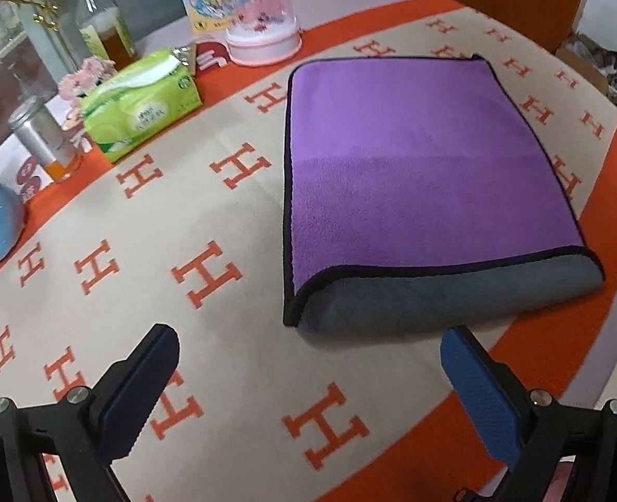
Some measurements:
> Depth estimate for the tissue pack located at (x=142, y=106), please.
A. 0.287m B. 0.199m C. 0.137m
A.
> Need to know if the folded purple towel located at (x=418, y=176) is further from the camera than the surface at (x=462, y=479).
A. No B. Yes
B.
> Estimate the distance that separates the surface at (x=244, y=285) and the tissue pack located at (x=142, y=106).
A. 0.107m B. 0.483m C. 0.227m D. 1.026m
C.
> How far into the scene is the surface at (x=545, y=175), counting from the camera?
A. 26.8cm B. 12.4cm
A.
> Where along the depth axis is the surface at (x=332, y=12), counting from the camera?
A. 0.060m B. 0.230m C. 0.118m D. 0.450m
D.
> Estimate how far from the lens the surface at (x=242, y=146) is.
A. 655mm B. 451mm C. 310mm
C.
